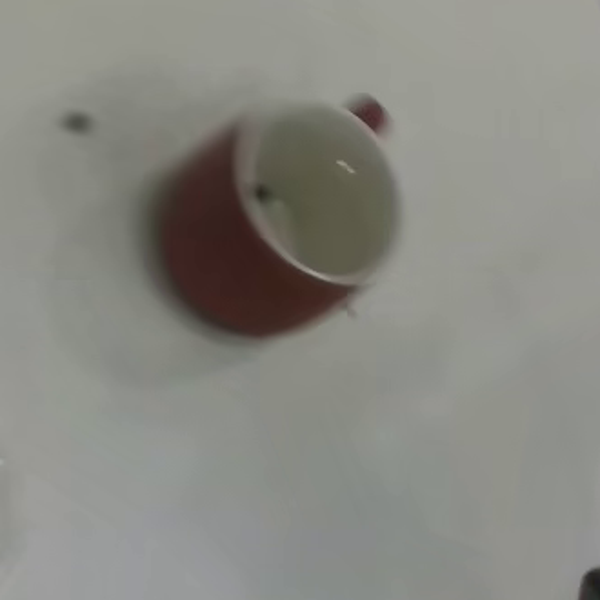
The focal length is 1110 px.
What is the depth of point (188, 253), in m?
0.469
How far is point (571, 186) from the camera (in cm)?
64.8
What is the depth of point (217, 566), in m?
0.492
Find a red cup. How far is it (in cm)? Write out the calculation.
Pixel: (279, 219)
Endpoints: (161, 238), (396, 202)
Size in the image = √((396 - 161)² + (238 - 202)²) = 238 px
Actual size ≈ 10.3 cm
Distance = focal length · actual size / size in the image = 1110 · 10.3 / 238 = 48.0 cm
